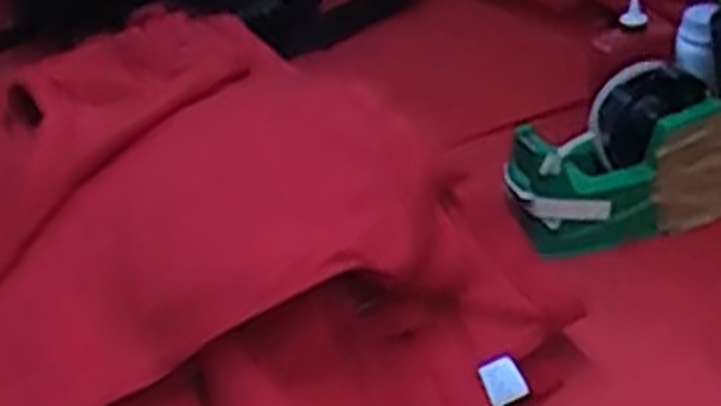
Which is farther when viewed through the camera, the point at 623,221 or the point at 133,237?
the point at 623,221

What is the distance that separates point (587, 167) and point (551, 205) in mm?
48

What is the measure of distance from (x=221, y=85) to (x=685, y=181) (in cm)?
29.5

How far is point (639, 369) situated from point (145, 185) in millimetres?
283

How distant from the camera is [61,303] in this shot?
453 millimetres

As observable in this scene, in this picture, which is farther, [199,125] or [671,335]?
[671,335]

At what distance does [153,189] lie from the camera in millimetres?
521

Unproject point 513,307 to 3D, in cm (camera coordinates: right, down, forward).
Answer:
(7.9, 5.3, 57.8)

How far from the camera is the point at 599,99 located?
70.3cm

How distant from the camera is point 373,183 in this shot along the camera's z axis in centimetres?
52.3

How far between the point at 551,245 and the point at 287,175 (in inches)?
9.10

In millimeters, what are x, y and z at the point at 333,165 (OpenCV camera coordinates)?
(-13, -18, 535)

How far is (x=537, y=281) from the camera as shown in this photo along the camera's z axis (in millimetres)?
621

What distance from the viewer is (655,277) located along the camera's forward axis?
0.676 metres

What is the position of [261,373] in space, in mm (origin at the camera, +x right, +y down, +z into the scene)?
(-42, 72, 471)

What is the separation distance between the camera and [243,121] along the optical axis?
570 mm

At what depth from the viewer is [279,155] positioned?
1.779 ft

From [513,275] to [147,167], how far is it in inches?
8.03

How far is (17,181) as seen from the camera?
0.591m

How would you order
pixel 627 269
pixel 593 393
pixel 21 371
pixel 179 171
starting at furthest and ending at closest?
pixel 627 269 → pixel 593 393 → pixel 179 171 → pixel 21 371

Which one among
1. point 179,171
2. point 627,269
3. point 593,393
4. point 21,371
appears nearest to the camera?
point 21,371

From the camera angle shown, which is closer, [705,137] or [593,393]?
[593,393]

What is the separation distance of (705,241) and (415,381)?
0.867 ft
